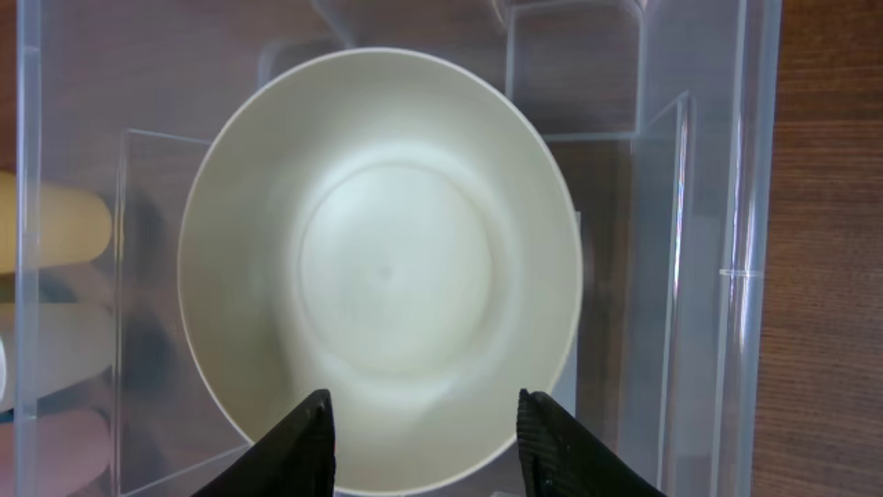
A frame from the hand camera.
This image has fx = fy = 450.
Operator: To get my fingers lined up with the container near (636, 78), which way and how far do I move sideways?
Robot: 10.2 centimeters right
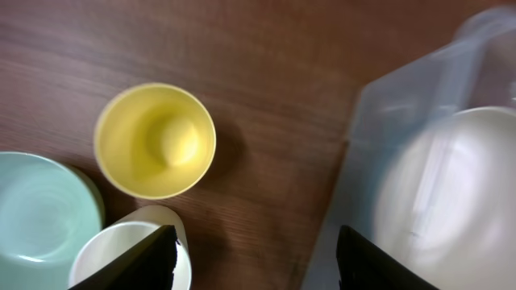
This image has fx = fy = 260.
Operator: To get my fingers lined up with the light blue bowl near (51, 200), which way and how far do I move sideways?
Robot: 18.6 centimeters left
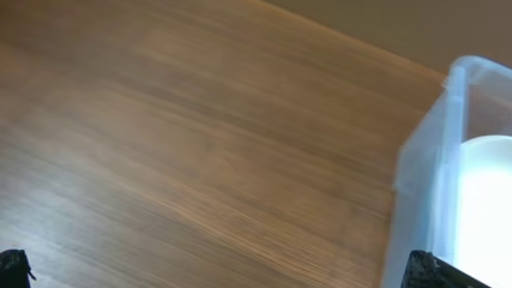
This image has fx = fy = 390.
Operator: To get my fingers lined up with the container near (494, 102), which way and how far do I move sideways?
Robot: 28.3 centimeters right
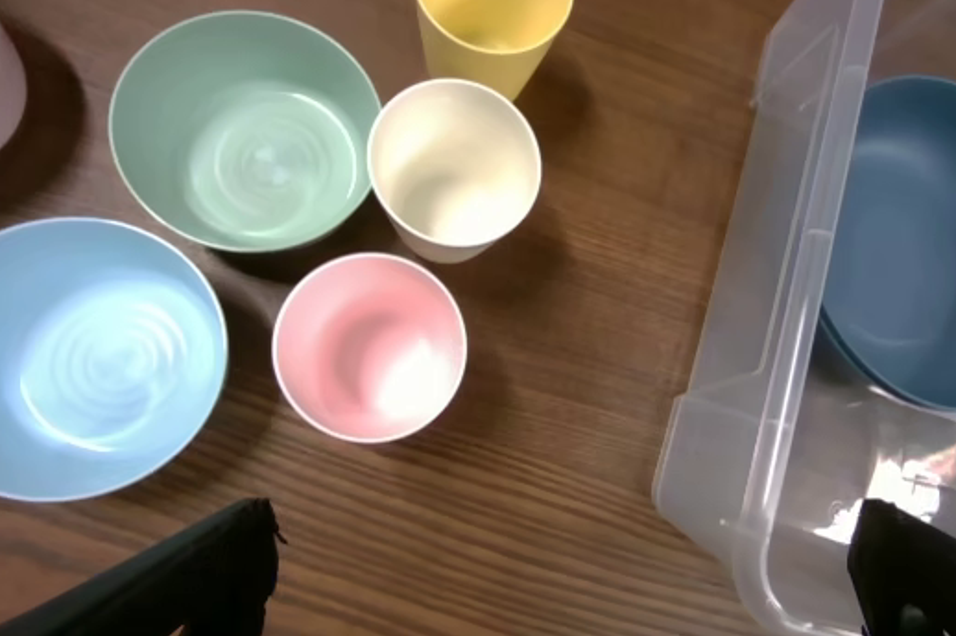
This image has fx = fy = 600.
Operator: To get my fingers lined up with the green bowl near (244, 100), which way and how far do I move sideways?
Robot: 17.5 centimeters left
